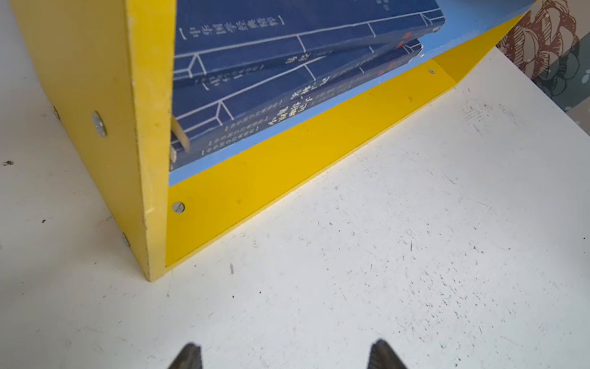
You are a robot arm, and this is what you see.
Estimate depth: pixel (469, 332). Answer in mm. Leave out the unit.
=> 322
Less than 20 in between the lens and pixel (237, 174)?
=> Yes.
